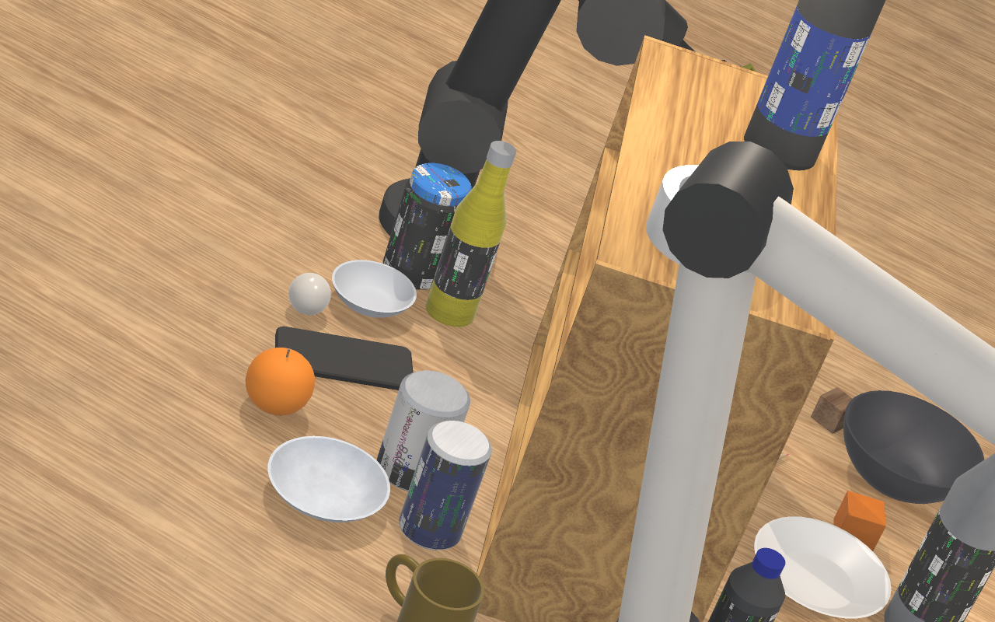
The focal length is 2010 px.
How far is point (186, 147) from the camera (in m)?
2.50
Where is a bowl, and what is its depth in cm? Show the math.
Pixel: (328, 479)
Opposite edges: (269, 459), (387, 499)
Size in the image = sqrt((387 - 269)^2 + (499 - 459)^2) = 125 px
Actual size: about 12.7 cm
Distance = focal length * actual size / size in the image = 2010 * 12.7 / 125 = 204.2 cm
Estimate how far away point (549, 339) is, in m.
2.12
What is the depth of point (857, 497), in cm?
222.0
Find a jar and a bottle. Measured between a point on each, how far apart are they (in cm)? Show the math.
Jar: at (424, 221), depth: about 232.8 cm
Bottle: at (472, 242), depth: about 228.1 cm
Offset across the image: about 6.1 cm
Depth offset = 232.8 - 228.1 = 4.7 cm
Straight-line distance = sqrt(offset across the image^2 + depth offset^2) = sqrt(6.1^2 + 4.7^2) = 7.7 cm
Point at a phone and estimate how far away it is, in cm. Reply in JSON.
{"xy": [348, 357], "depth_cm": 222.8}
